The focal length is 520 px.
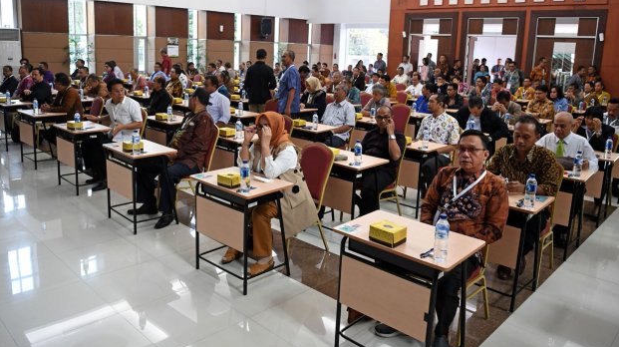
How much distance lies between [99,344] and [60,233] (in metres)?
2.25

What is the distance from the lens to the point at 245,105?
10885 millimetres

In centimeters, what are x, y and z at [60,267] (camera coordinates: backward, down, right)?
(-447, 82, -216)

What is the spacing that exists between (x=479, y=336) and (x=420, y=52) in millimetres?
14930

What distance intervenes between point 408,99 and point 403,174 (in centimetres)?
605

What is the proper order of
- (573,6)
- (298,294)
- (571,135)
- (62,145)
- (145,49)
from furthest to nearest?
(145,49) > (573,6) > (62,145) > (571,135) > (298,294)

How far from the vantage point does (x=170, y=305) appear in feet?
12.8

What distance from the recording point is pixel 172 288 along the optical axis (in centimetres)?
418

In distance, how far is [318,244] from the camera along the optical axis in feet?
17.1

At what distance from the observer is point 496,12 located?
15021 mm

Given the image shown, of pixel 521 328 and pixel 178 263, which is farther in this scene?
pixel 178 263

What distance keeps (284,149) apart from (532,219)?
2.12m

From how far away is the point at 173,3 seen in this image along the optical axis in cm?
1765

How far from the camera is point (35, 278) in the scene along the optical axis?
4253 mm

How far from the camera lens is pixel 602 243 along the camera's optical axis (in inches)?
216

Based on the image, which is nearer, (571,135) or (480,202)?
(480,202)

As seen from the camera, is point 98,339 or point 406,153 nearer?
point 98,339

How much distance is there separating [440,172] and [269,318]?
163cm

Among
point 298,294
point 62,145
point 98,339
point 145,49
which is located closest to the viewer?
point 98,339

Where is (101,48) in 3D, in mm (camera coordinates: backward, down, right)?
(-16396, -3976, -6622)

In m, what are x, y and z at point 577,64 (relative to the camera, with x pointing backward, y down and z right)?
(-13.88, -2.93, 7.19)

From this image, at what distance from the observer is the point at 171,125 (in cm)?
731

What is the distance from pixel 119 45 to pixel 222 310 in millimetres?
15004
